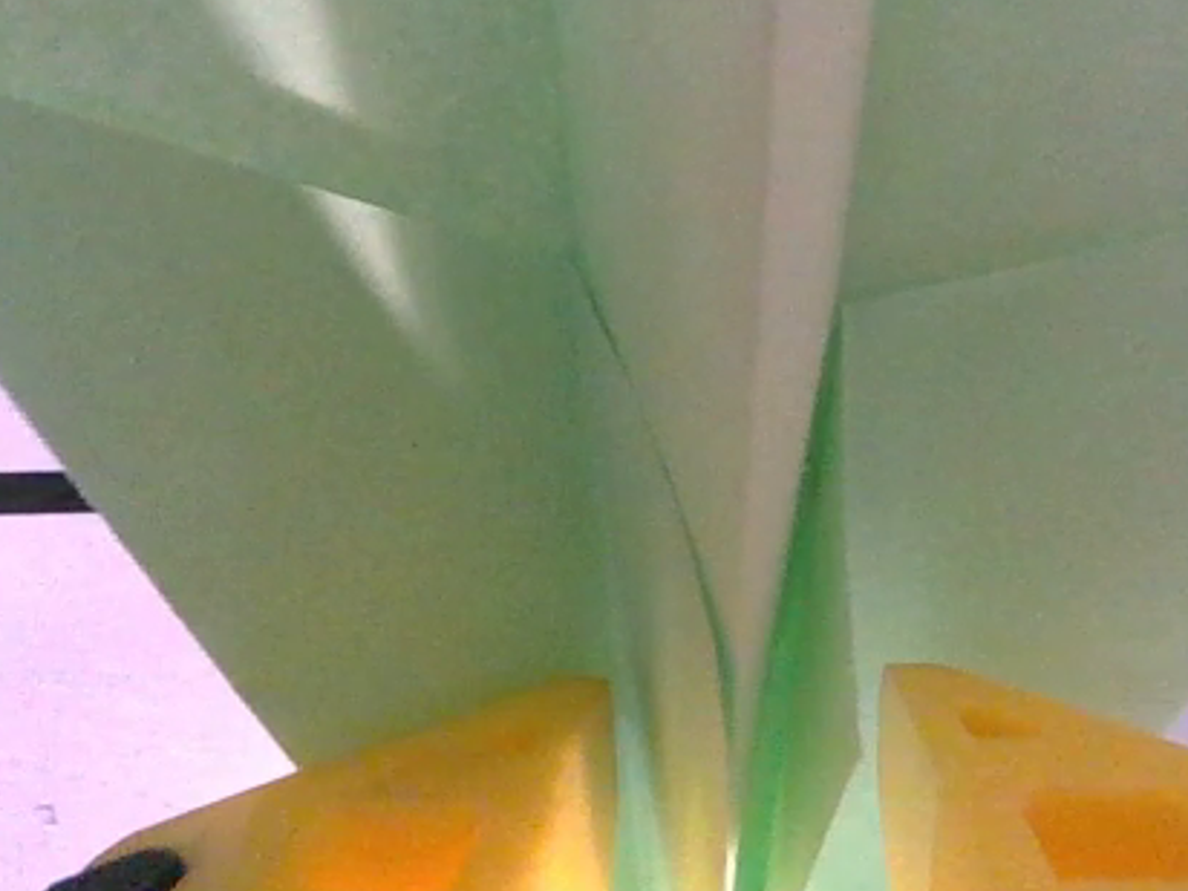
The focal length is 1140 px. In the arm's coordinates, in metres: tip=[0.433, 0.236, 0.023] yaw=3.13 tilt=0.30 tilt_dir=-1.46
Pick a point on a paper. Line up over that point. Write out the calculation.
Paper: at (402, 56)
Spot straight below the gripper: (742, 721)
Gap right in the picture ~ -0.026 m
Gap up in the picture ~ 0.055 m
Picture right, in the arm's axes = (cos(yaw), sin(yaw)) = (cos(3.13), sin(3.13)) = (-1.000, 0.012)
Picture up, in the arm's axes = (-sin(yaw), cos(yaw)) = (-0.012, -1.000)
Move = gap right * picture right + gap up * picture up = -0.026 * (-1.000, 0.012) + 0.055 * (-0.012, -1.000) = (0.025, -0.055) m
New position = tip + move = (0.433, 0.236) + (0.025, -0.055) = (0.458, 0.181) m
Length of the move = sqrt(0.025**2 + (-0.055)**2) = 0.060 m
Lined up before moving (within 0.02 m)? 0.060 >= 0.02, so no
